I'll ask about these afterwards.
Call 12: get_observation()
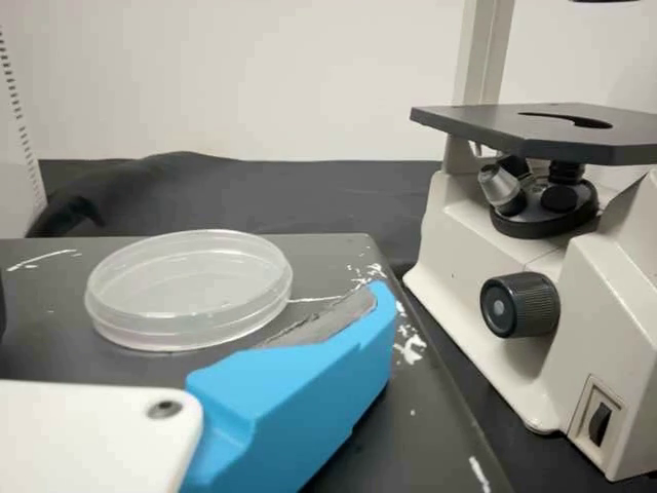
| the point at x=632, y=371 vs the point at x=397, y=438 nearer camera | point at x=397, y=438 |
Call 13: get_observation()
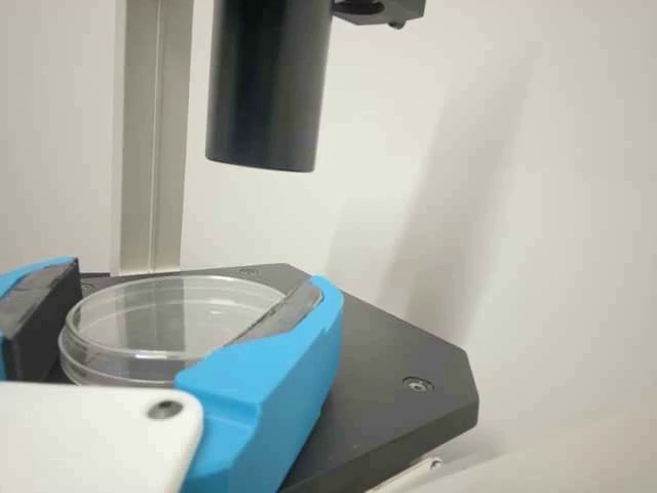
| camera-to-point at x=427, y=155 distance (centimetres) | 36.8 |
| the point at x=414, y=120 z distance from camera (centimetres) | 37.0 |
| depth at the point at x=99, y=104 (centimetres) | 73.9 |
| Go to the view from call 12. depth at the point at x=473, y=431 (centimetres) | 13.4 |
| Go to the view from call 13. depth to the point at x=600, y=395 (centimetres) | 32.3 |
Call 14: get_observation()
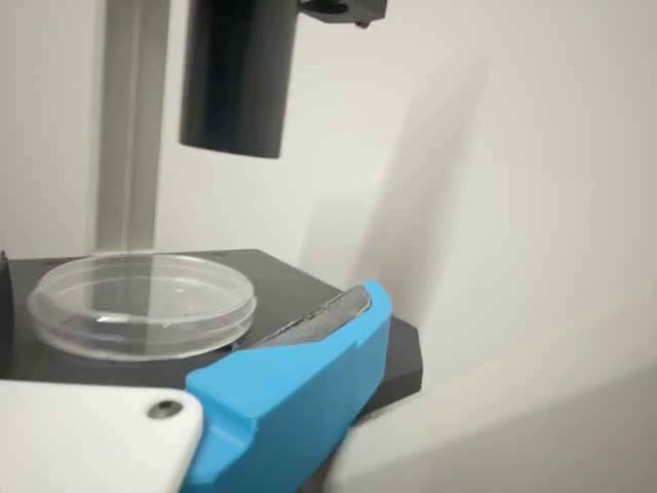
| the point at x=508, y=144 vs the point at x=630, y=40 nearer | point at x=630, y=40 |
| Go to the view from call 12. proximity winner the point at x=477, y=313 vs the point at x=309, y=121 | point at x=477, y=313 |
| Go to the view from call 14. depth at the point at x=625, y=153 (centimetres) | 26.8 |
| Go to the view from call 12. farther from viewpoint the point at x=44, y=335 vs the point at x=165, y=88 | point at x=165, y=88 |
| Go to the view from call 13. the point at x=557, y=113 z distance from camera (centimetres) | 31.5 |
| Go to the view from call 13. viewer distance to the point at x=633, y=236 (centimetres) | 29.8 |
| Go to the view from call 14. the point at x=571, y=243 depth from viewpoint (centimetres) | 29.8 |
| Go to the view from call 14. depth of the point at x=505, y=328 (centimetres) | 32.8 |
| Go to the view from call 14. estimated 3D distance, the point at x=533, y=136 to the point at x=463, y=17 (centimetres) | 9.9 |
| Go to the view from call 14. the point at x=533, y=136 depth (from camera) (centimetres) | 30.2 |
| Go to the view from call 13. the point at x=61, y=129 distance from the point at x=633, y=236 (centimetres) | 79.1 |
